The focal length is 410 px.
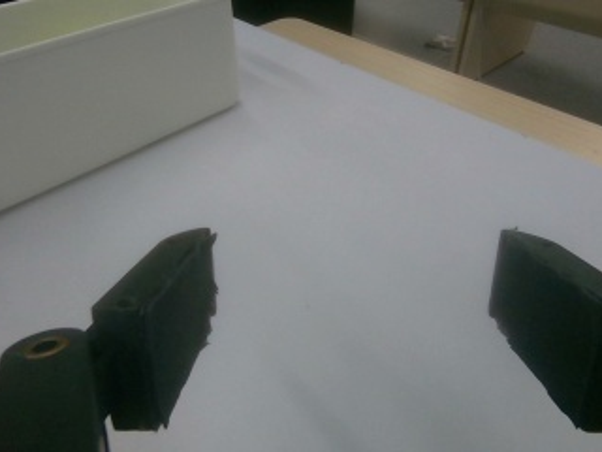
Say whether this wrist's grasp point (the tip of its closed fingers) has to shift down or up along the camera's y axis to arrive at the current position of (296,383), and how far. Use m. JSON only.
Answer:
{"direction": "down", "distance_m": 0.068}

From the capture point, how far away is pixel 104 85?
0.281 metres

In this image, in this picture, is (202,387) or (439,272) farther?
(439,272)

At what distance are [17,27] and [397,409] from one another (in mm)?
362

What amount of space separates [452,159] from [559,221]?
85 mm

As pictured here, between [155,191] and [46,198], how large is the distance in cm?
7.6

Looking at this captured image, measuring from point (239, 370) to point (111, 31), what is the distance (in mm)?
226

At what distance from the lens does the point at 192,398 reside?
7.54 inches

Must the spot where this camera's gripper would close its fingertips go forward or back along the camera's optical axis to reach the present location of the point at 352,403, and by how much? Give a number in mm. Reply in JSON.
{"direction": "forward", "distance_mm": 73}

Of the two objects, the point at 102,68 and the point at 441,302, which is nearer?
the point at 441,302

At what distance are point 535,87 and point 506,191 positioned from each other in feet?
6.089

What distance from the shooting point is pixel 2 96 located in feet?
0.807

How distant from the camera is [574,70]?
1858 mm

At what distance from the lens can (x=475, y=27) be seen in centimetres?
159.6

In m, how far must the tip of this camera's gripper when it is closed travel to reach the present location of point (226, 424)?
0.118

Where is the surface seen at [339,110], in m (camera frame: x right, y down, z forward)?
(0.034, -0.101, 0.357)

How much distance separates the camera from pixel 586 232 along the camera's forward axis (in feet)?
0.810

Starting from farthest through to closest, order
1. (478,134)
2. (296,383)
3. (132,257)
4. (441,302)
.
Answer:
1. (478,134)
2. (132,257)
3. (441,302)
4. (296,383)

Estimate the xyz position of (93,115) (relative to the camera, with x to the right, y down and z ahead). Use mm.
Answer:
(-143, -76, 287)

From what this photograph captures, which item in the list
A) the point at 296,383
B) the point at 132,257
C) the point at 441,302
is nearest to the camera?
the point at 296,383

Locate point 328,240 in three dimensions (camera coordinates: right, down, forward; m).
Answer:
(0.017, 0.009, 0.254)

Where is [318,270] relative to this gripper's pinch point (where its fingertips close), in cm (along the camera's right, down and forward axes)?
(-0.3, 1.9, 12.6)

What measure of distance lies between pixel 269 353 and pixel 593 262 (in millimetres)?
192

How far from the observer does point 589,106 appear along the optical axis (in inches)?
65.30

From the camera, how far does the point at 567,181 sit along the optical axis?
0.916ft

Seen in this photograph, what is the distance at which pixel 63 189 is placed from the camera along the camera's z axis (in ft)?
0.986

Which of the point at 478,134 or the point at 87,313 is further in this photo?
the point at 478,134
